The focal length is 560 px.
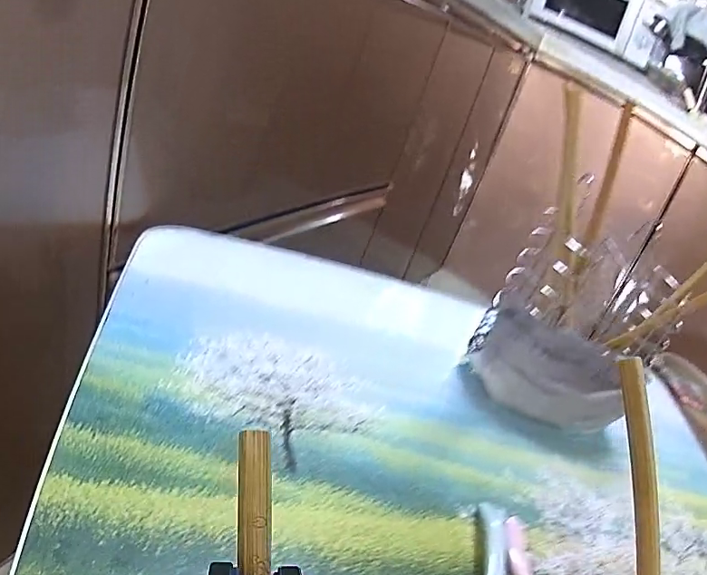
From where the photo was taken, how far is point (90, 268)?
1.429 feet

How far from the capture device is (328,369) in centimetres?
38.4

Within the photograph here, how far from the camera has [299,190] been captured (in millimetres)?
685

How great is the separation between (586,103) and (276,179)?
0.972 metres

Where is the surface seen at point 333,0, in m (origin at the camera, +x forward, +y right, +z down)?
(0.536, -0.008, -0.306)

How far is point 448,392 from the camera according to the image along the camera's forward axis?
41.4cm

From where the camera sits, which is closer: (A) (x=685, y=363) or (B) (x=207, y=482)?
(B) (x=207, y=482)

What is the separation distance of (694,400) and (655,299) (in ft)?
2.998

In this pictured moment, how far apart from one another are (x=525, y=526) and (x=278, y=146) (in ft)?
1.479

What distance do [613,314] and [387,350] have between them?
7.10 inches

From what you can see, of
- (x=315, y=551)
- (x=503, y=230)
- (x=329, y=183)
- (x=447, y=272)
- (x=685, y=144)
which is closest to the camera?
(x=315, y=551)

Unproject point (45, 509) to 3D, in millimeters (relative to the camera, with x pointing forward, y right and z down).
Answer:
(216, -143, 98)

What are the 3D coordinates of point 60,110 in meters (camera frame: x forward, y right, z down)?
(0.336, -0.190, -0.134)

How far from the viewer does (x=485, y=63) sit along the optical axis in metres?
1.037

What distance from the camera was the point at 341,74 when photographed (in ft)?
2.061

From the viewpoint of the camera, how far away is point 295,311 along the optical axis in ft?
1.415

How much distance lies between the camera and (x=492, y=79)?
1116mm

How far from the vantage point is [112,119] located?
0.383 m

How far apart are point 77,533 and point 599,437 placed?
16.38 inches

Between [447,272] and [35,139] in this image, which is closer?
[35,139]

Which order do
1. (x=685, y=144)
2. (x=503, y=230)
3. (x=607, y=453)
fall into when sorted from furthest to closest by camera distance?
(x=503, y=230) > (x=685, y=144) > (x=607, y=453)

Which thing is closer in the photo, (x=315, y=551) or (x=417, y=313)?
(x=315, y=551)

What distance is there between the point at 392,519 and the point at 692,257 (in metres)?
1.256
